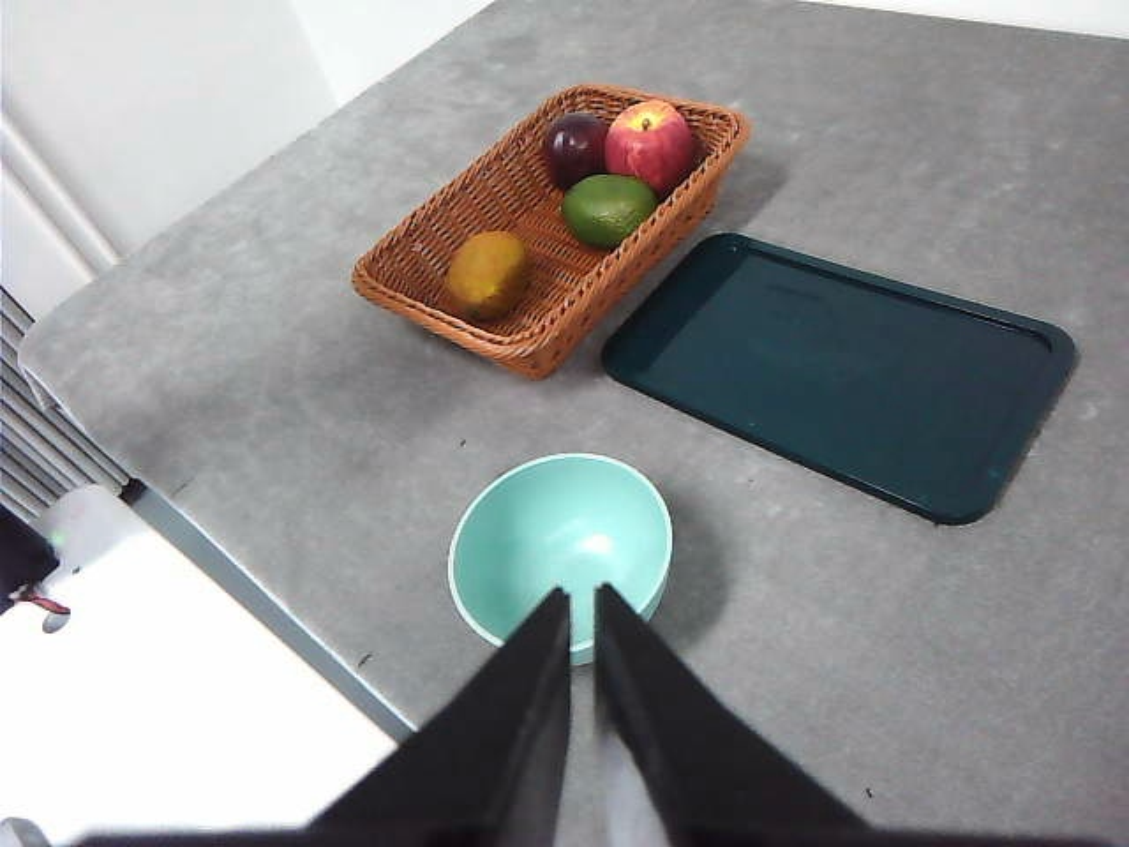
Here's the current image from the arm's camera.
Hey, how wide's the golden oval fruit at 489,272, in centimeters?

6.0 cm

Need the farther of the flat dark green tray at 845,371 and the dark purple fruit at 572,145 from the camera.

The dark purple fruit

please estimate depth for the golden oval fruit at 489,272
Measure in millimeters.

571 mm

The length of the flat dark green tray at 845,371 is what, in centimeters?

26.9 cm

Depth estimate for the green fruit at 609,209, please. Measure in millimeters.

588 mm

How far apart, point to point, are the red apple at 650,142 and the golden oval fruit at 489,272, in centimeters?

15.9 cm

